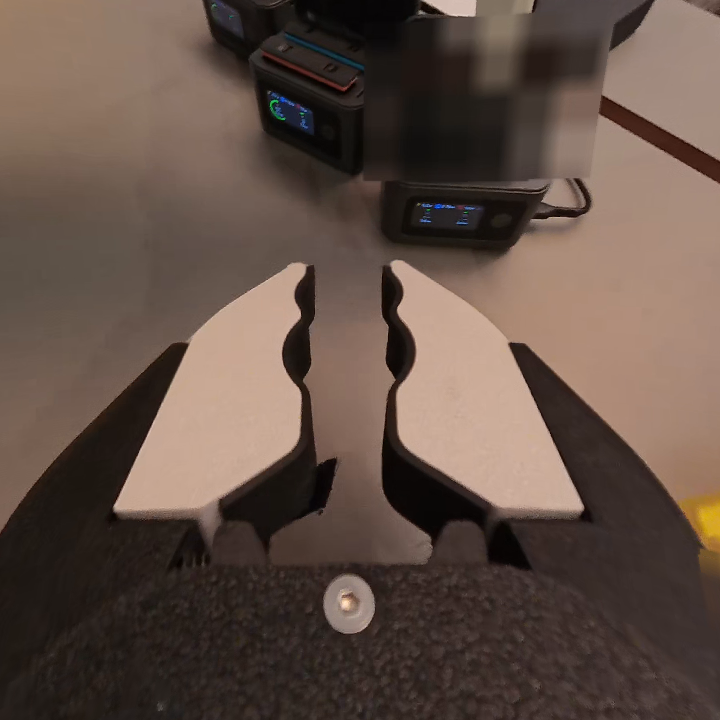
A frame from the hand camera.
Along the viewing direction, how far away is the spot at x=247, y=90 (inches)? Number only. 10.8
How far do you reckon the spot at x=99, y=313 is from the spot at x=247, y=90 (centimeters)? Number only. 18.1
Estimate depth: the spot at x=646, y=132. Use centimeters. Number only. 27.3
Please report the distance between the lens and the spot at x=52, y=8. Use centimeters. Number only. 30.2
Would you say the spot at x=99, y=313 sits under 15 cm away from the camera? nope
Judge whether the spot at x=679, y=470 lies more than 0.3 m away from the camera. nope
